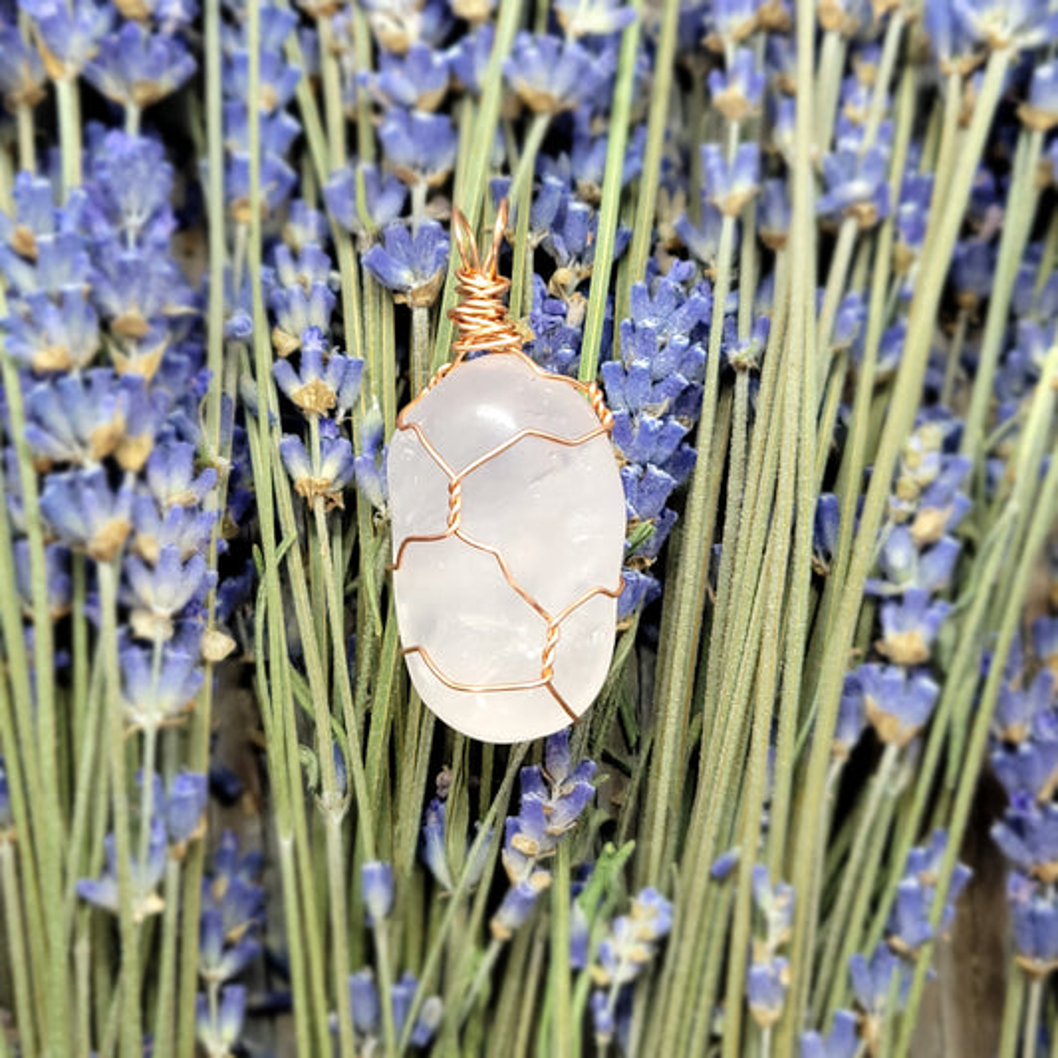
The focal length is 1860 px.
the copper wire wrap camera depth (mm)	170
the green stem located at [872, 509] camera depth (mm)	183
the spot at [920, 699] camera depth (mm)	182
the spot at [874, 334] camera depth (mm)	186
